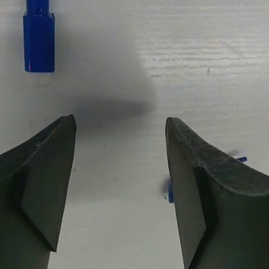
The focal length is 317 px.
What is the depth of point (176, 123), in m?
0.129
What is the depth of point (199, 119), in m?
0.170
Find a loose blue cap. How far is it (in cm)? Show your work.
Pixel: (39, 40)
Endpoints: (23, 29), (54, 29)
Size in the image = 54 − 23 = 31 px
Actual size ≈ 1.2 cm
Distance = focal length × actual size / size in the image = 317 × 1.2 / 31 = 12.3 cm
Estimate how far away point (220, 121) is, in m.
0.173
